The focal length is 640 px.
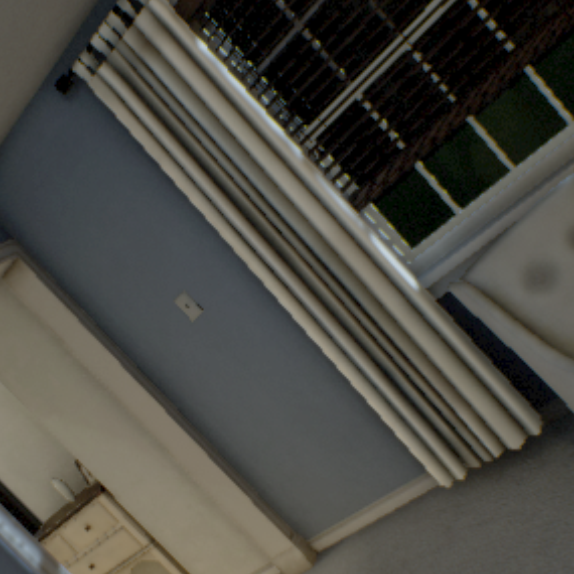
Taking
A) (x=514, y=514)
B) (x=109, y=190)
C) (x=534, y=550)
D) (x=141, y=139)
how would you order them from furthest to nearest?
(x=109, y=190) → (x=141, y=139) → (x=514, y=514) → (x=534, y=550)

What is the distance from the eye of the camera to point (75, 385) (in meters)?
3.22

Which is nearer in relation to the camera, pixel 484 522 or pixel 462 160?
pixel 484 522

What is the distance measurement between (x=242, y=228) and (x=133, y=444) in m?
1.38

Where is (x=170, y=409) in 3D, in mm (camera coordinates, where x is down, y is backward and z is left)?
(610, -3073, 580)

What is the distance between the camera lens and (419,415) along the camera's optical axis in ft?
8.87

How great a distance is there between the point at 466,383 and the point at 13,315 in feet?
7.17

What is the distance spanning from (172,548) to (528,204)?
2.46 m

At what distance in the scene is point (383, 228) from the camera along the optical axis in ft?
9.21

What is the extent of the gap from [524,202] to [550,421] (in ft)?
3.06

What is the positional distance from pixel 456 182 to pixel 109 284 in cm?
943

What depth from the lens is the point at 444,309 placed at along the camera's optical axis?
2772 mm

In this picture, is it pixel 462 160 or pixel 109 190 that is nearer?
pixel 109 190

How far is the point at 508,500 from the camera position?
2533 mm

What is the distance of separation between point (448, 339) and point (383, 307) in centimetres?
27

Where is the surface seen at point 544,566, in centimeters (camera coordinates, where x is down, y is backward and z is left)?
(91, -209, -82)

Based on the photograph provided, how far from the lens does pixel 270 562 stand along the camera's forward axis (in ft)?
10.8

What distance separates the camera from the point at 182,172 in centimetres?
262

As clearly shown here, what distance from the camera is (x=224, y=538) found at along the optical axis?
3317 millimetres

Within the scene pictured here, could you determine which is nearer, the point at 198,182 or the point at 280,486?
the point at 198,182

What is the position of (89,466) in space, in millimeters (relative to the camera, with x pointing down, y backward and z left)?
(995, -3356, 1096)

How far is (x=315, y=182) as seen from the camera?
8.28 ft

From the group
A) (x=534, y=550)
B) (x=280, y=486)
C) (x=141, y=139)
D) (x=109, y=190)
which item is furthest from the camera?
(x=280, y=486)
